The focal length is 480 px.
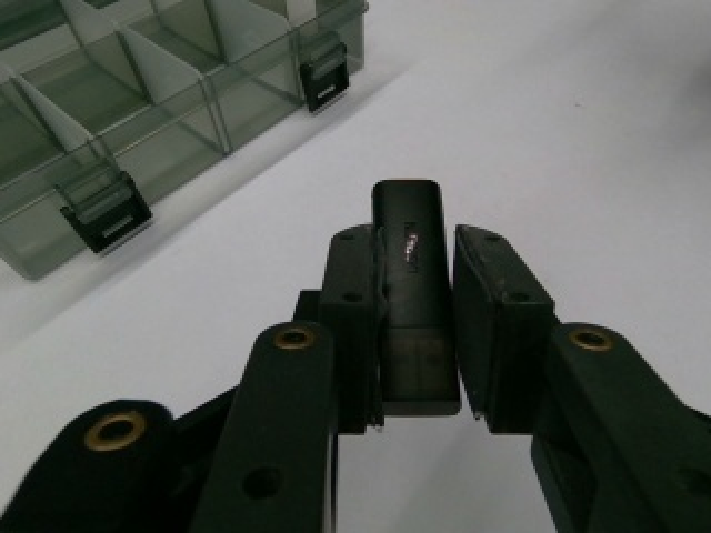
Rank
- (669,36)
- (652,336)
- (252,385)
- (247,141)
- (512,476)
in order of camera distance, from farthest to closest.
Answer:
(669,36), (247,141), (652,336), (512,476), (252,385)

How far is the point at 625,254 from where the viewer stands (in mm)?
182

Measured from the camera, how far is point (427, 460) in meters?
0.142

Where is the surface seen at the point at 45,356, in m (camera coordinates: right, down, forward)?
(-0.107, 0.031, 0.172)

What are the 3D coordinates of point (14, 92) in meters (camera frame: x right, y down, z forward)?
(-0.145, -0.074, 0.212)

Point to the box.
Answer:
[78,123]

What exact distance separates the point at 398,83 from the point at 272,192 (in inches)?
3.85

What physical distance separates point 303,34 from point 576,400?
0.667 feet

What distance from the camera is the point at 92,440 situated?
5.9 centimetres

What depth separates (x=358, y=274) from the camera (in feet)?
0.281

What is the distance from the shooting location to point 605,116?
0.231 meters

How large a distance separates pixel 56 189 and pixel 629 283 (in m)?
0.208

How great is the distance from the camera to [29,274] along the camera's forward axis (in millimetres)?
188

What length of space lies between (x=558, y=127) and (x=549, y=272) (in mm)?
88

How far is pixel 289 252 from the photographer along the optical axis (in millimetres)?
192

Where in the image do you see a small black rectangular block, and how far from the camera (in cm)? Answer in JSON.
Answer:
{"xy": [412, 334], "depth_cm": 9.3}

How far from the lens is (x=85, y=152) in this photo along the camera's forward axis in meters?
0.175

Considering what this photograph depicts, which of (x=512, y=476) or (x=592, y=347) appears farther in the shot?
(x=512, y=476)

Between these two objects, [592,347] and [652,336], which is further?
[652,336]
